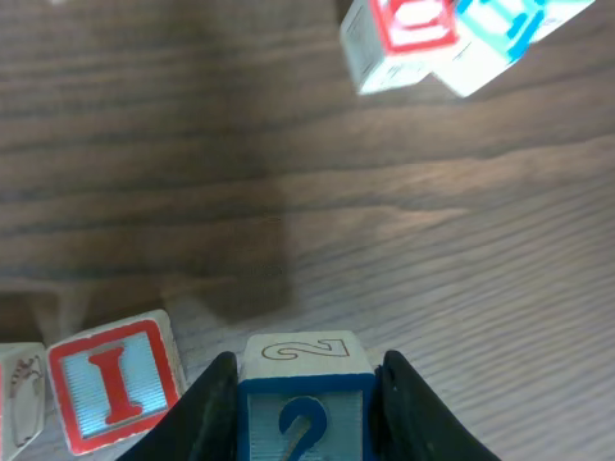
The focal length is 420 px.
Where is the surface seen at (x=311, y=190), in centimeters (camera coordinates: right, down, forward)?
(0.2, -1.6, 16.2)

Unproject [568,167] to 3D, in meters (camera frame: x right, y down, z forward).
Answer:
(0.120, -0.029, 0.192)

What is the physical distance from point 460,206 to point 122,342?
0.14 meters

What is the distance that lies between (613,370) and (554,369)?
31 millimetres

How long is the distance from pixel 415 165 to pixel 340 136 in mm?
34

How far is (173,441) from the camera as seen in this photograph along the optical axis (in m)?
0.06

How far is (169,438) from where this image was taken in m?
0.06

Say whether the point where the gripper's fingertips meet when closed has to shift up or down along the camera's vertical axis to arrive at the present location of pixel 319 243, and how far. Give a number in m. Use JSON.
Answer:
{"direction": "up", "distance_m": 0.029}

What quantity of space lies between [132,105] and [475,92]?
0.14 m

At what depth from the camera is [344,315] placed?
15.9 cm

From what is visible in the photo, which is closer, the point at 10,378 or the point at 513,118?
the point at 10,378

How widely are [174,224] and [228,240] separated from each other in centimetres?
2.0

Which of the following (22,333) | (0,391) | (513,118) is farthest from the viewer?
(513,118)

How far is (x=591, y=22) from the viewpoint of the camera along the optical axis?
0.20 metres

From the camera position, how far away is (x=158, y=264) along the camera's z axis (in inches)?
5.73

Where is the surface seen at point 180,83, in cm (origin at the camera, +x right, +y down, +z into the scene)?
(-4.8, -5.5, 15.4)

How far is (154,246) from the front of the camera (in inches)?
5.74

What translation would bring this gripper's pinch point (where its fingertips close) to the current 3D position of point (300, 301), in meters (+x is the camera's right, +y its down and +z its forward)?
(0.000, -0.007, 0.061)

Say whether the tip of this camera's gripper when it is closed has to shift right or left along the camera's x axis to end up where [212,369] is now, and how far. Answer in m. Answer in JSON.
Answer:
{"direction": "left", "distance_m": 0.017}

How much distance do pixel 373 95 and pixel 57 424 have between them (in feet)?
0.55

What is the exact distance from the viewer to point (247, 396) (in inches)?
3.10

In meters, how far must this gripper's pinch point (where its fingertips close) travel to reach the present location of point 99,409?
0.06

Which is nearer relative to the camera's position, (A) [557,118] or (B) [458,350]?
(B) [458,350]

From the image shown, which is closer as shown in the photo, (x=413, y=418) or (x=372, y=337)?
(x=413, y=418)

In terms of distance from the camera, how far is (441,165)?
0.18 meters

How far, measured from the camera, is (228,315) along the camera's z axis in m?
0.15

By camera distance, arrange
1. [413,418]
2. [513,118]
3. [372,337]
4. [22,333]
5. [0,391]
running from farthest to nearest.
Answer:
1. [513,118]
2. [372,337]
3. [22,333]
4. [0,391]
5. [413,418]
